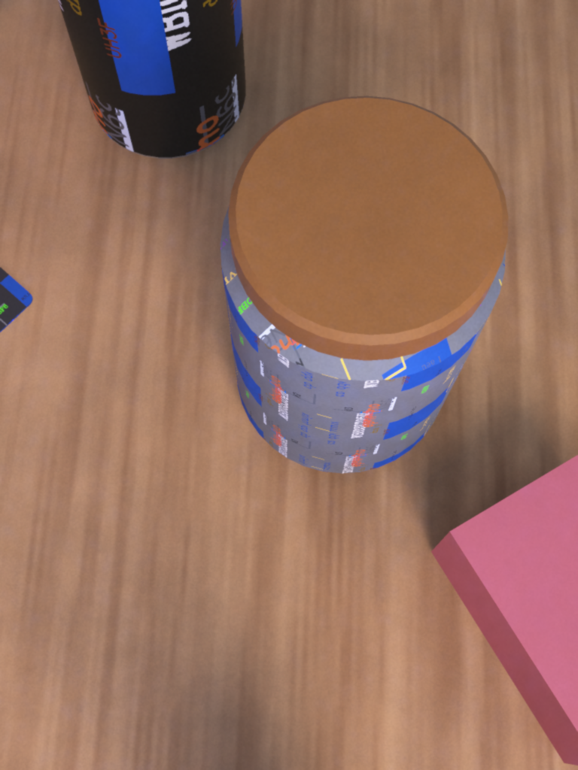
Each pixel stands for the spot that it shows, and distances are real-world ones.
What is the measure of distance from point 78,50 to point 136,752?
0.824 feet

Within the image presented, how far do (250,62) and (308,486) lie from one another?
19.0 cm

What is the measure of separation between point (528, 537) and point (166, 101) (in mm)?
206

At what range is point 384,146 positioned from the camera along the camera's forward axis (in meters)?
0.257

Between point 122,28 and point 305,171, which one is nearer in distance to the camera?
point 305,171

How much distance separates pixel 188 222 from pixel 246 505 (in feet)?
0.394

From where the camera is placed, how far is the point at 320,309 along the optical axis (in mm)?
242

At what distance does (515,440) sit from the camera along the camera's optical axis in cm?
36.6

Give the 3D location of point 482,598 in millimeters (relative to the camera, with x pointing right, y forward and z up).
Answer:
(64, 318, -70)

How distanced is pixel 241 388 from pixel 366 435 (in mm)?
56

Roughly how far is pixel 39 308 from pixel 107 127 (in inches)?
3.15

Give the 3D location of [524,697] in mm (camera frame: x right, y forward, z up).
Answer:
(81, 334, -108)

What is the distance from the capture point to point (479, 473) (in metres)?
0.362

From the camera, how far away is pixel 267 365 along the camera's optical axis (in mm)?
276

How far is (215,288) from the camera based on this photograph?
1.266 ft

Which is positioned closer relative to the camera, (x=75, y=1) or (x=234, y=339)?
(x=234, y=339)

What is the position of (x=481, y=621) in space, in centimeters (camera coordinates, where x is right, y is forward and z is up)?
(6.7, 33.6, -8.2)

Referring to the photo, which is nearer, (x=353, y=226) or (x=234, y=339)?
(x=353, y=226)

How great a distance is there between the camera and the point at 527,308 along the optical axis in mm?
384

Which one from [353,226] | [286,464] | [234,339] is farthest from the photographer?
[286,464]

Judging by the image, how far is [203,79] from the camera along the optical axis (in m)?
0.360

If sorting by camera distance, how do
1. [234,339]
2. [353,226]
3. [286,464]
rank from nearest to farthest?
[353,226] < [234,339] < [286,464]

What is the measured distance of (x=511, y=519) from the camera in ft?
1.033
